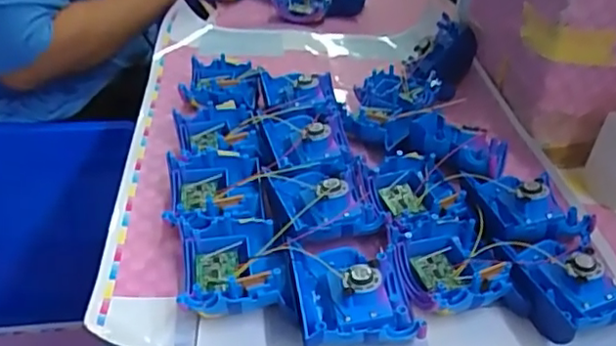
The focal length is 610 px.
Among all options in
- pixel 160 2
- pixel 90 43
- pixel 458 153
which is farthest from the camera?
pixel 160 2

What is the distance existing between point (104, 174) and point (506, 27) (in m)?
0.55

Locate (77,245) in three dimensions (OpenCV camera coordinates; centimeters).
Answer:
(-34.2, 10.8, 91.0)

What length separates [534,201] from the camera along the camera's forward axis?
49.8 cm

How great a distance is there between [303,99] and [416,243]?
222 millimetres

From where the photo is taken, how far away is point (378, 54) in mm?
865

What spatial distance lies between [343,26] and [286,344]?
0.69 m

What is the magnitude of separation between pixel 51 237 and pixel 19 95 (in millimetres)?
213

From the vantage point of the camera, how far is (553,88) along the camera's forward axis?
0.58 metres

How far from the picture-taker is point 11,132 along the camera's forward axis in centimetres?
80.8

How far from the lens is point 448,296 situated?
1.390 ft

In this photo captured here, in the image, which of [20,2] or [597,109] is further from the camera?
[20,2]

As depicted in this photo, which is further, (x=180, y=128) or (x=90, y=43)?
(x=90, y=43)

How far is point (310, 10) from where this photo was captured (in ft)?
3.06

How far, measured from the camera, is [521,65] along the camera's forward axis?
60.7cm

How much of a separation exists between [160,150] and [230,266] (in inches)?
7.54

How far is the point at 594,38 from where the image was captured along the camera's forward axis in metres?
0.55

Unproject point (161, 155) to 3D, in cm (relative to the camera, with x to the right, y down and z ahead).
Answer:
(-14.0, -1.6, 58.6)

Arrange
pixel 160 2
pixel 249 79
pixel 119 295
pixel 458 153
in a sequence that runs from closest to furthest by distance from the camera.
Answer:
pixel 119 295 < pixel 458 153 < pixel 249 79 < pixel 160 2

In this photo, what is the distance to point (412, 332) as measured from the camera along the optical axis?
39.7 cm

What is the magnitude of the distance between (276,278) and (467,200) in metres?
0.19

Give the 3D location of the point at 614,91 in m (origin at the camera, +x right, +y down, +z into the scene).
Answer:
(0.298, -0.079, 0.585)

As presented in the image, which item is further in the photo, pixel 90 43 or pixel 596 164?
pixel 90 43
